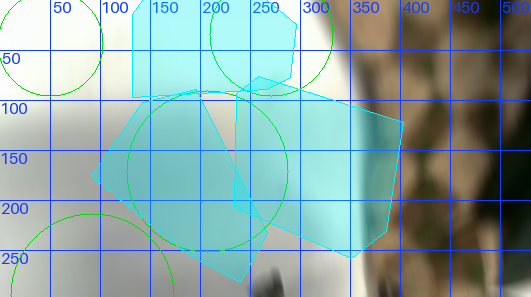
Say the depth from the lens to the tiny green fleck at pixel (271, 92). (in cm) 17.0 centimetres
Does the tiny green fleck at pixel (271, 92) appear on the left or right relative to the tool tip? left
